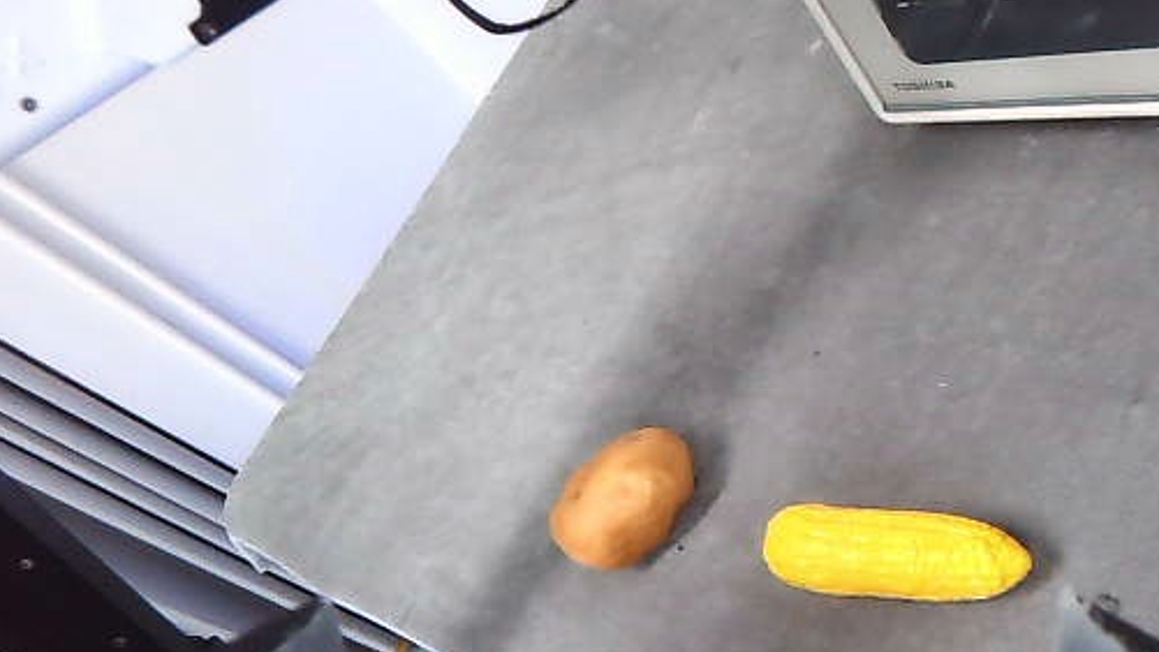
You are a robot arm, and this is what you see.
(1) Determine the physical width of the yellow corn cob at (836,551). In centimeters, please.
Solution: 3.9 cm
